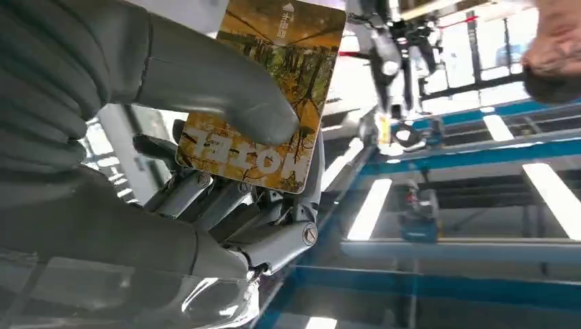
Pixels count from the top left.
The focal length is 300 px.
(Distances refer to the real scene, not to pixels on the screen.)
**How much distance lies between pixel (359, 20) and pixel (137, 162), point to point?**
305.5 cm

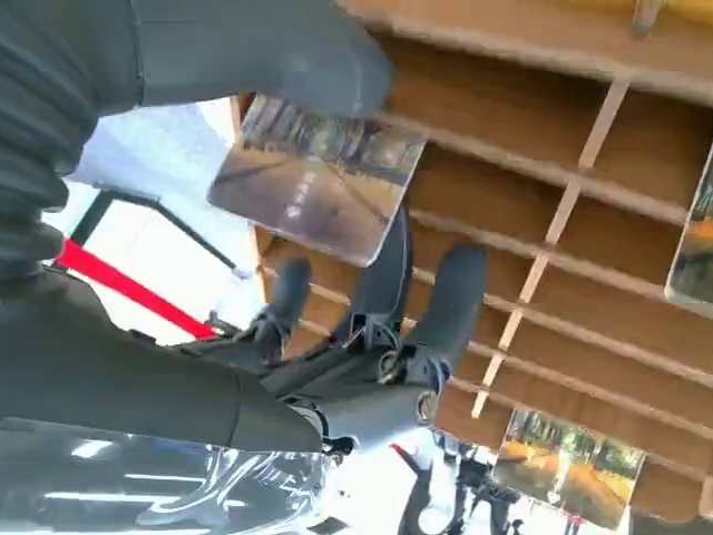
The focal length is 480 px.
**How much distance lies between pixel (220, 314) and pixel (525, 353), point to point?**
435.9 cm

